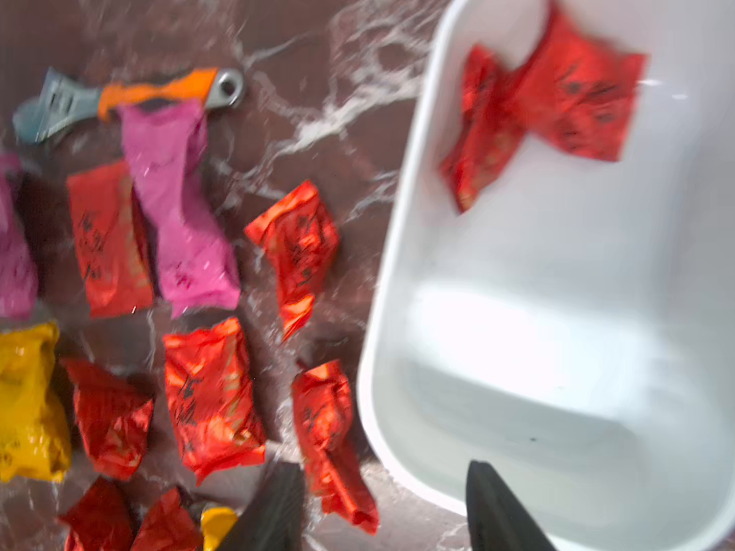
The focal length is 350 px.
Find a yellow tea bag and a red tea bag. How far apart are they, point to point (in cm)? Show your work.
Yellow tea bag: at (24, 421), depth ≈ 23.9 cm
Red tea bag: at (320, 388), depth ≈ 20.6 cm
Offset in the image plane ≈ 21.4 cm
Depth offset = 23.9 − 20.6 = 3.3 cm
Straight-line distance = √(offset in the image plane² + depth offset²) = √(21.4² + 3.3²) = 21.7 cm
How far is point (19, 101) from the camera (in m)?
0.294
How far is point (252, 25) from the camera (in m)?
0.256
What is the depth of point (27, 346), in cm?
25.0
